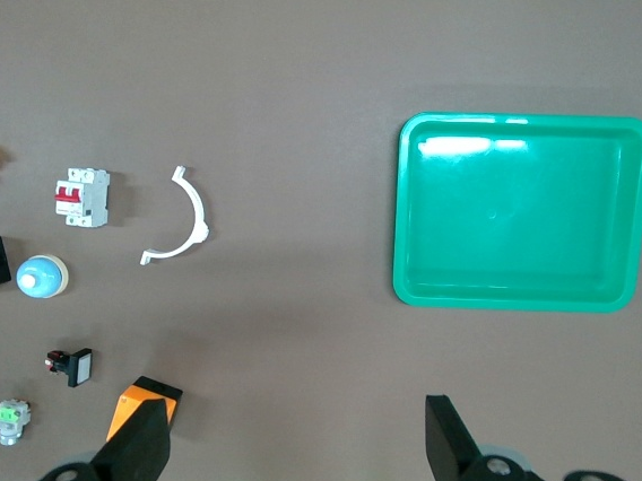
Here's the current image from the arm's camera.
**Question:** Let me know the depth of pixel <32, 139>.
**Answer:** About 63.1 cm

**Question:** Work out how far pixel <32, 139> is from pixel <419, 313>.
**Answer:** About 61.5 cm

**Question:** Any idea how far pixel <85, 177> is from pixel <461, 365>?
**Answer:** About 59.3 cm

